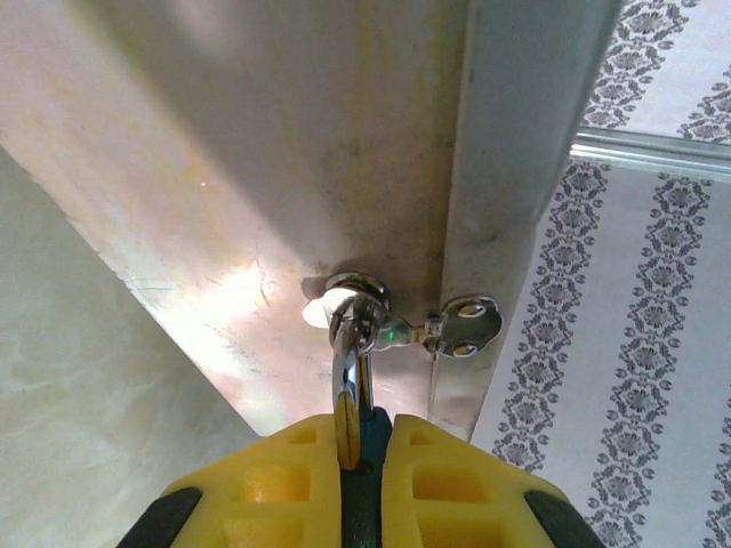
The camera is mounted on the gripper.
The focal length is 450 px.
Question: How long would a straight line from the padlock at pixel x=346, y=425 to the hasp plate at pixel x=465, y=327 be?
Answer: 1.1 in.

Question: Estimate the distance from the camera to the hasp plate at pixel x=465, y=327.
[A] 3.3 in
[B] 5.5 in
Answer: [A] 3.3 in

Question: Does the spot at pixel x=584, y=381 lie beyond 10 in of the camera?
[A] No
[B] Yes
Answer: [B] Yes

Question: depth from camera for the padlock at pixel x=346, y=425
[A] 5.0 in
[B] 8.2 in
[C] 3.0 in
[D] 13.6 in
Answer: [C] 3.0 in

Question: Where along the depth axis is the spot at pixel x=626, y=316, counting from the camera?
[A] 41.2 in
[B] 68.0 in
[C] 15.2 in
[D] 25.0 in
Answer: [D] 25.0 in

Question: Who is nearer to the camera, the spot at pixel x=205, y=444 or the spot at pixel x=273, y=481?
[A] the spot at pixel x=205, y=444
[B] the spot at pixel x=273, y=481
Answer: [B] the spot at pixel x=273, y=481

